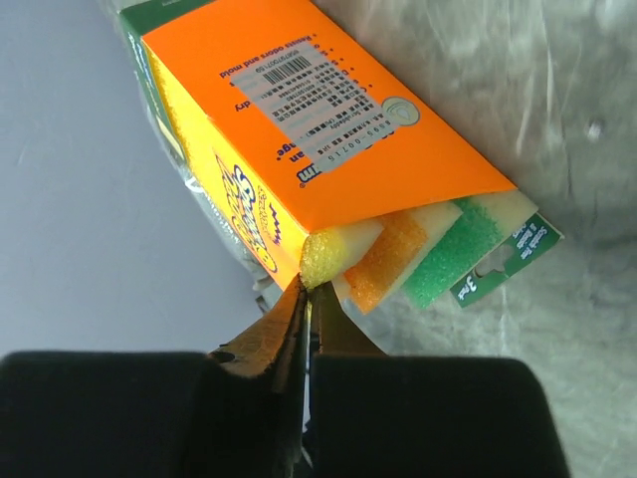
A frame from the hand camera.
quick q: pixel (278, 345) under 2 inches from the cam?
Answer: no
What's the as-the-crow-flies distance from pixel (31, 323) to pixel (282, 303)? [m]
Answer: Around 0.552 meters.
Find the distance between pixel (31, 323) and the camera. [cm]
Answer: Pixel (31, 323) sits about 50.6 centimeters away.
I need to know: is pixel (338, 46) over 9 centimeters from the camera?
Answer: yes
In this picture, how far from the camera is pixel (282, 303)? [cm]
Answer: The camera is 11.2 centimeters from pixel (282, 303).
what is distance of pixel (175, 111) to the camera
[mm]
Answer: 149 millimeters from the camera.
